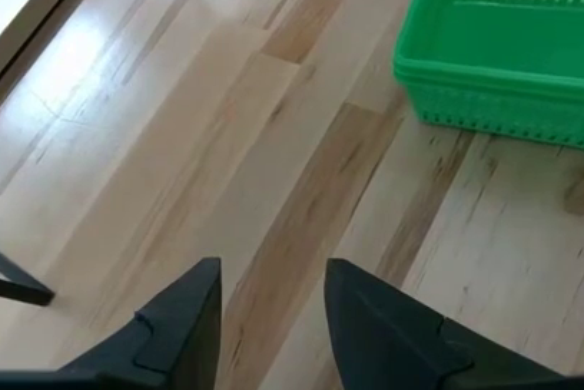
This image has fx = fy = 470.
<question>Please report the left/right offset of the green basket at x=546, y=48 from the gripper. Round it. Say it as you would aloud.</question>
<answer>Eighteen centimetres to the right.</answer>
<question>in gripper frame, up/down to the green basket? Round it. Say it as you would aloud.</question>
<answer>Five centimetres up.</answer>
